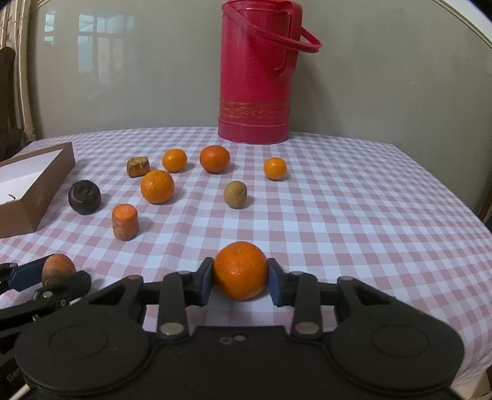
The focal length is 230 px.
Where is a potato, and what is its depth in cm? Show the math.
Position in the image: (235, 194)
Edge pixels: (235, 180), (235, 209)
Size in pixels = 209 - 180 = 29 px
Real size ≈ 3.0 cm
Distance = focal length * real size / size in pixels = 230 * 3.0 / 29 = 23.8 cm
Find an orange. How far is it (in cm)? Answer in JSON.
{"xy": [240, 270], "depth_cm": 12.1}
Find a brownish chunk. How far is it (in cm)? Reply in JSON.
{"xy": [137, 167], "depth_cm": 29.2}
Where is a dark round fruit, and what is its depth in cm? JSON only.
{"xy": [85, 197], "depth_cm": 21.5}
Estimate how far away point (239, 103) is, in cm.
39.2
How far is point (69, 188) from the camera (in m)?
0.272
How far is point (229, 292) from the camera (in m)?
0.124
